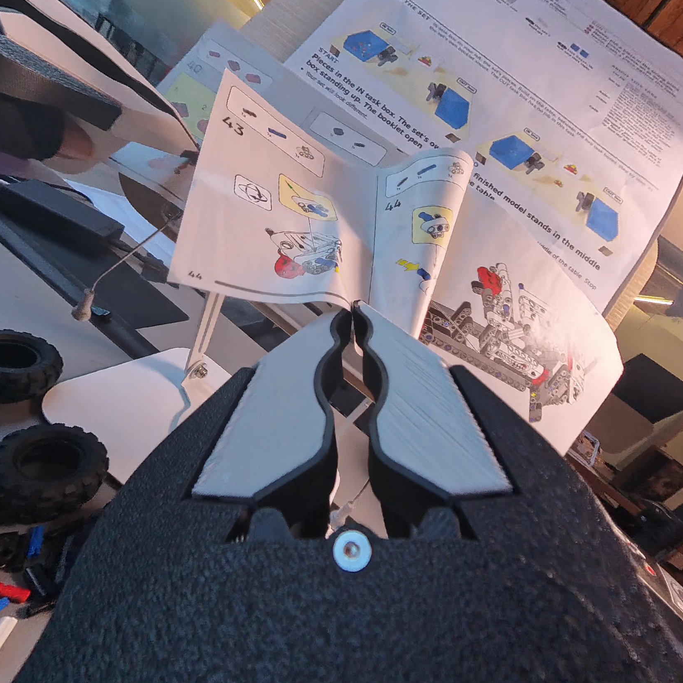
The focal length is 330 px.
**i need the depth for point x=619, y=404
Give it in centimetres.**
Roughly 145.9cm from the viewpoint.

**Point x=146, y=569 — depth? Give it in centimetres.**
Depth: 5.5cm.

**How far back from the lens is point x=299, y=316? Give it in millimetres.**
Close to 194mm.

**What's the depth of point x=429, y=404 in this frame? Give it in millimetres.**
83mm from the camera.

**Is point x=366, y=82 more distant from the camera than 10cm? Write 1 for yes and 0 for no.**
1

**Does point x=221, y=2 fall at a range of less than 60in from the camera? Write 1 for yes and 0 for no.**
0

